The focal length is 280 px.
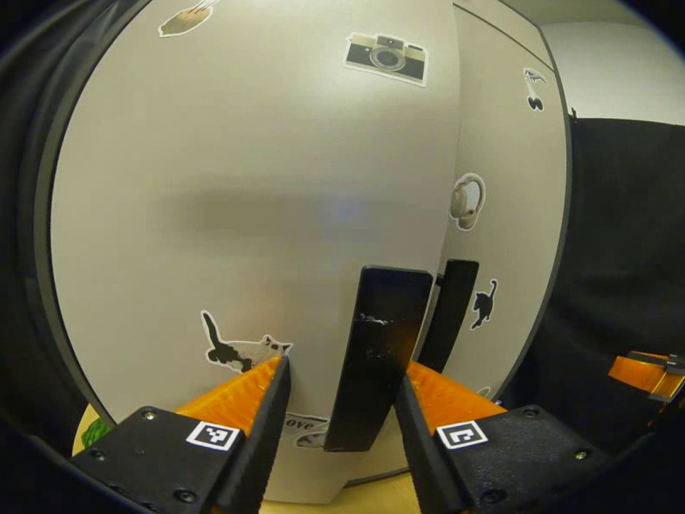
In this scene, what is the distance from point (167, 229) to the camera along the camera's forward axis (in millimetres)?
105

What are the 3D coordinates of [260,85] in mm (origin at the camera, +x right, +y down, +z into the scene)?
(-36, -85, 96)

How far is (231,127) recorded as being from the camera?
0.099m

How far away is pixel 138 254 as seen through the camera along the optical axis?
0.105 meters

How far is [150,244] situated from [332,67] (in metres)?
0.126

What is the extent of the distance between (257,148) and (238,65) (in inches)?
1.98

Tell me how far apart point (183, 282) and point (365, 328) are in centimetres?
8.5

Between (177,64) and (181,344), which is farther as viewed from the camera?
(181,344)

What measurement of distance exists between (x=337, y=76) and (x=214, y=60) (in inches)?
2.39

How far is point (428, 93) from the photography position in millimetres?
109

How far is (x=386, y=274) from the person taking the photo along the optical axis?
10.6 cm

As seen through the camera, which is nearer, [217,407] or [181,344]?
[217,407]

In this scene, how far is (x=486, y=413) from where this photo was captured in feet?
0.268

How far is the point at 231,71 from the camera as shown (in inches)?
3.56

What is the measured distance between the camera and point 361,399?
12.0 cm

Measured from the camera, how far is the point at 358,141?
0.110 metres

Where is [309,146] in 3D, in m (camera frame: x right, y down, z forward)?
(-0.014, -0.053, 0.107)

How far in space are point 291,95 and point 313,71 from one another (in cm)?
1.8

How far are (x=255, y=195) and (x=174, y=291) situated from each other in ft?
0.214

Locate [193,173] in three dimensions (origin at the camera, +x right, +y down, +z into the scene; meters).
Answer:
(-0.064, -0.040, 0.101)
